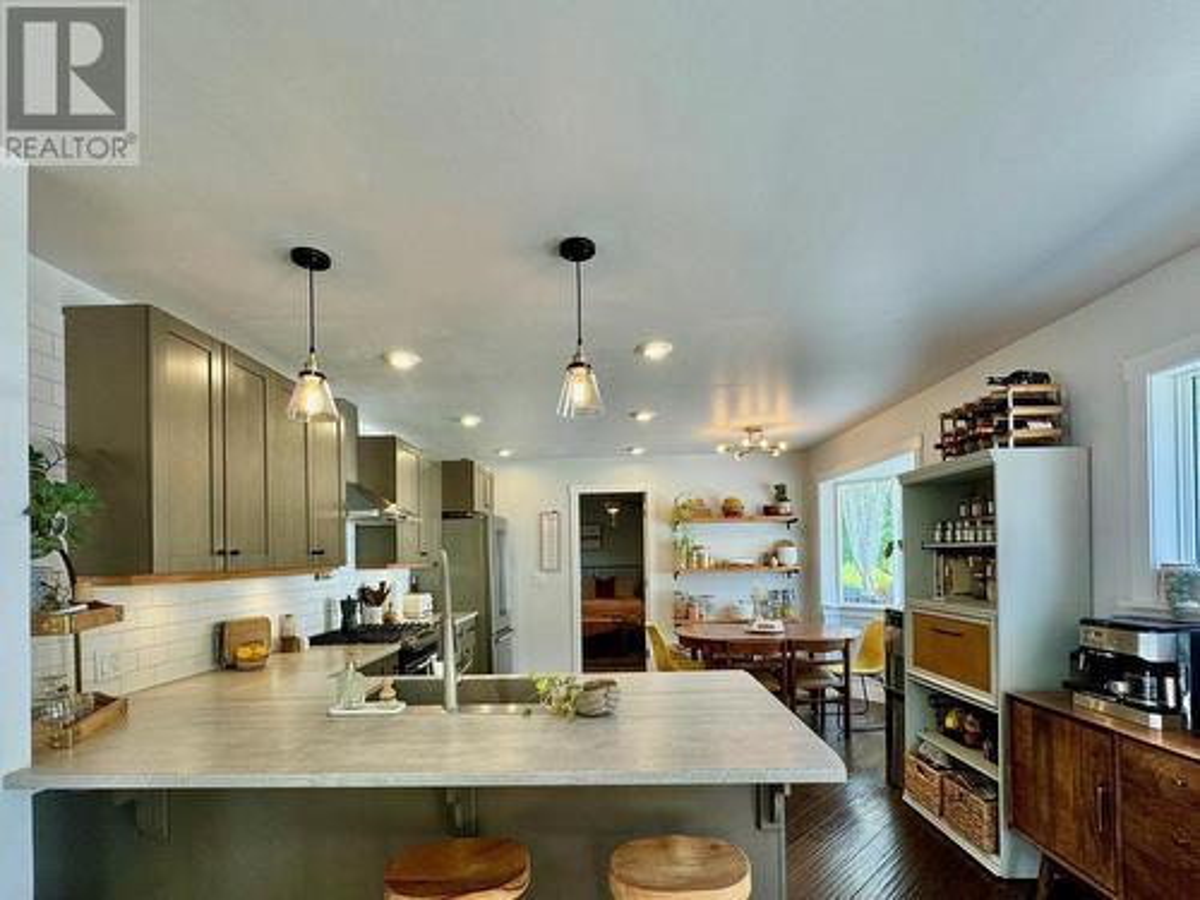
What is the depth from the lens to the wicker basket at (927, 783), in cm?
397.3
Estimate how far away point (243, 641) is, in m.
3.698
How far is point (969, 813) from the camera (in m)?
3.459
